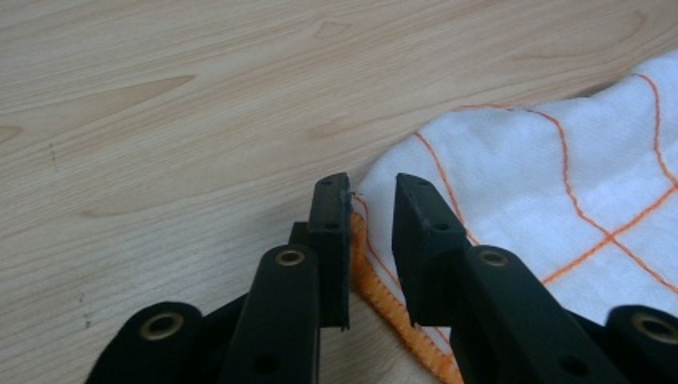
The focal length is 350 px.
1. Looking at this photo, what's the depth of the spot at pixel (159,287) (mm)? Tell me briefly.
Roughly 119 millimetres.
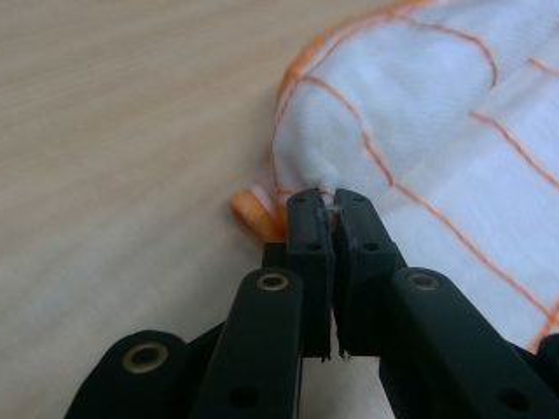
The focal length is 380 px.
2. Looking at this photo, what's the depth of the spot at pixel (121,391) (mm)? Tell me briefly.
Roughly 52 millimetres.
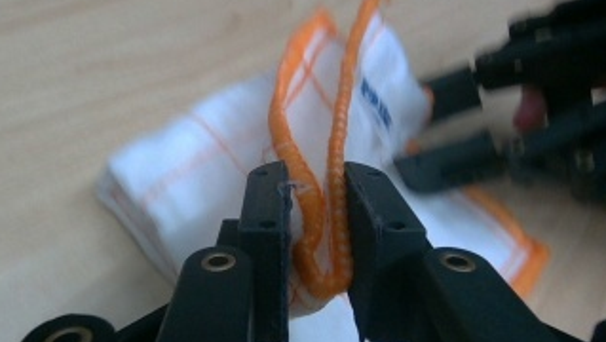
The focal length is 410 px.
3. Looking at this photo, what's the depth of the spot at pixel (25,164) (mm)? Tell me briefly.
Roughly 155 millimetres.
